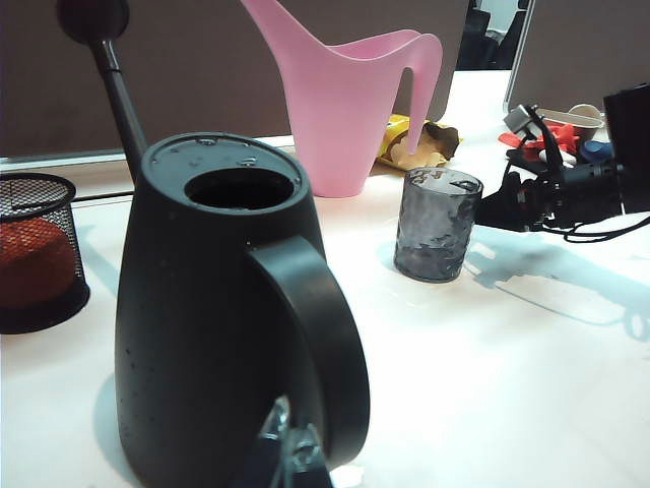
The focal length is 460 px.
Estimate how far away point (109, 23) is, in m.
0.361
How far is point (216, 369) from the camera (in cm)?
21.0
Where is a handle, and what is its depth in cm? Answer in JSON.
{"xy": [299, 273], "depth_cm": 18.9}
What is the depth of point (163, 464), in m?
0.239
